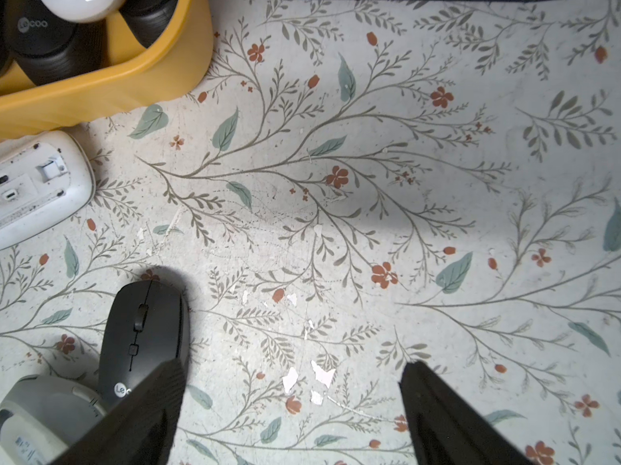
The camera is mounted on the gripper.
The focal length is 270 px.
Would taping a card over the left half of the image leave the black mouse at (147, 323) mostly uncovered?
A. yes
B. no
B

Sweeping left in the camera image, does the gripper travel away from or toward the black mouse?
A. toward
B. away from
A

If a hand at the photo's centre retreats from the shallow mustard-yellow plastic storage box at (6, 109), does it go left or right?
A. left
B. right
B

